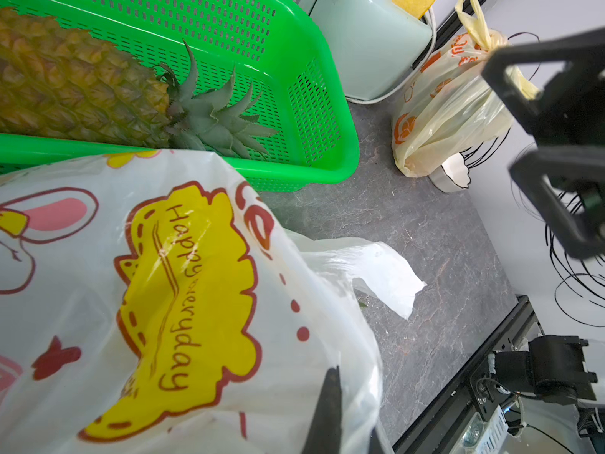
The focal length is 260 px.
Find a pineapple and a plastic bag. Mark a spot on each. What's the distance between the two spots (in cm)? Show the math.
Pineapple: pixel (57, 85), depth ≈ 16.5 cm
Plastic bag: pixel (451, 114), depth ≈ 44.9 cm
Offset across the image ≈ 39.1 cm
Depth offset = 44.9 − 16.5 = 28.4 cm
Total distance = √(offset across the image² + depth offset²) = √(39.1² + 28.4²) = 48.3 cm
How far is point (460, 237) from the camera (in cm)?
60.7
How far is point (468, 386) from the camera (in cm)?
43.8
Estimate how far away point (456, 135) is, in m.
0.459
